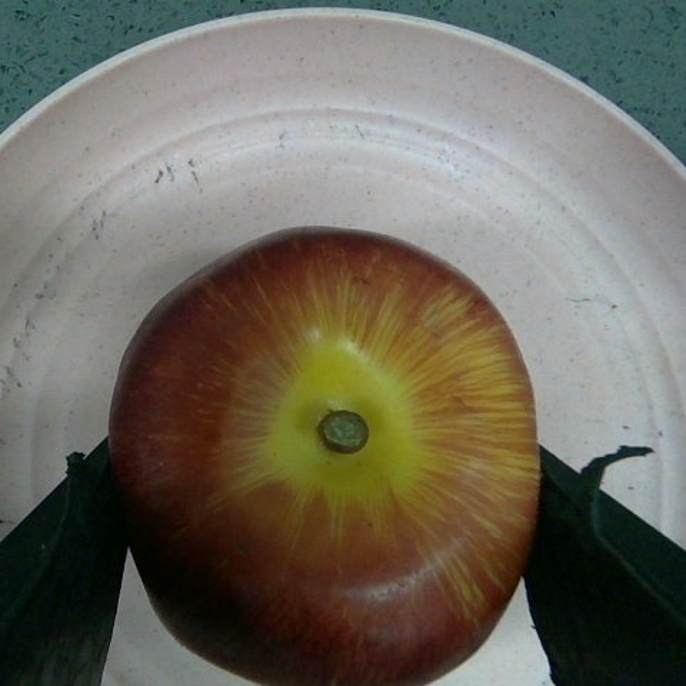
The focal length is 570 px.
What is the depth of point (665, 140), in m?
0.187
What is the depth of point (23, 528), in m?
0.074
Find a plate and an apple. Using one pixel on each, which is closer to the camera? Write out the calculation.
Plate: pixel (227, 132), depth ≈ 15.7 cm
Apple: pixel (323, 439), depth ≈ 7.8 cm
Compare the depths: 7.8 < 15.7
Answer: apple
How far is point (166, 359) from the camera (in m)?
0.083
